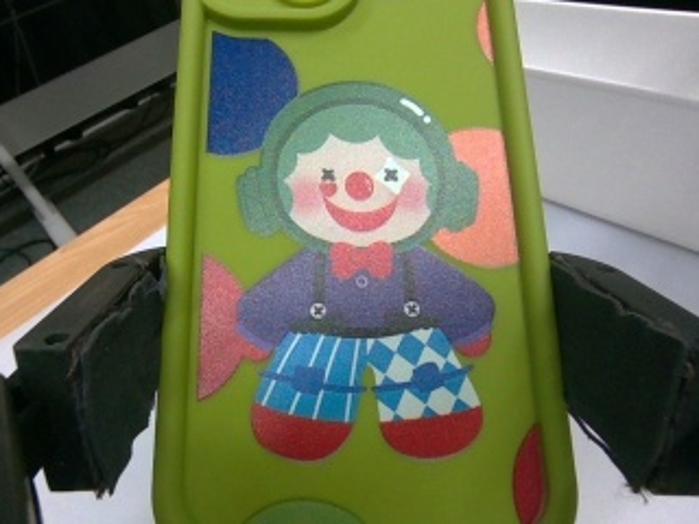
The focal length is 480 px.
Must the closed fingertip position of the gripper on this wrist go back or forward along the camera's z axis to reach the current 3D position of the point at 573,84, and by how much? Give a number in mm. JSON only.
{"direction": "forward", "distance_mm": 155}

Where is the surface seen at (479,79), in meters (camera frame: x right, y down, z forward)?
(0.026, -0.037, 0.099)

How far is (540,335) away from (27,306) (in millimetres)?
412

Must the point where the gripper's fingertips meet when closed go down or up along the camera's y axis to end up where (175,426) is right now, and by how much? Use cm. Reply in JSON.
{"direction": "down", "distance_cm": 2.0}

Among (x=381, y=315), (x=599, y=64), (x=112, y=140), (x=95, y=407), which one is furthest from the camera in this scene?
(x=112, y=140)

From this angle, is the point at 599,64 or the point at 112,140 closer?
the point at 599,64

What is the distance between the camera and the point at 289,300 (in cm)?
8.5

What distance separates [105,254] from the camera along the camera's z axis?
405 millimetres

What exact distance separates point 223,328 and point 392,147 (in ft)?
0.155

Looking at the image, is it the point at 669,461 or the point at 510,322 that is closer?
the point at 669,461

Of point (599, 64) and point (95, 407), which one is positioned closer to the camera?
point (95, 407)

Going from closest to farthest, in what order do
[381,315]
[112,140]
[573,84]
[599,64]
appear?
[381,315], [573,84], [599,64], [112,140]

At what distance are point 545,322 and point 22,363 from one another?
0.083 m

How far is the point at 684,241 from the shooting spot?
0.287 m

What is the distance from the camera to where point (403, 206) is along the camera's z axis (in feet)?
0.299

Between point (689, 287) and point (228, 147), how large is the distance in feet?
0.930

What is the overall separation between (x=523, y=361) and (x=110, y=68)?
1757mm

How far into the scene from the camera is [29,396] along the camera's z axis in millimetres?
58

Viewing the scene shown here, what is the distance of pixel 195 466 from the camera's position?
7.7 centimetres

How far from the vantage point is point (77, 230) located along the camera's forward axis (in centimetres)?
151.7

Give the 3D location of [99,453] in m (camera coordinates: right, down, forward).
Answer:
(-0.035, 0.027, 0.064)

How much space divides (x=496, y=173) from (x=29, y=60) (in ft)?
6.273

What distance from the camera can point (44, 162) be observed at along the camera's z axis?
1.857 metres

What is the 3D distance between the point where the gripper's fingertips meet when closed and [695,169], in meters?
0.233

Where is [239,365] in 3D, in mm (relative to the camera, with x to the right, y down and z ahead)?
(-19, 18, 82)

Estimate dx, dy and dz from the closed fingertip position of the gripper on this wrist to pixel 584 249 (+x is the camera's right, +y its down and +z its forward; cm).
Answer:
(14.4, -1.5, 19.2)

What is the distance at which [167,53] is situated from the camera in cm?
161.8
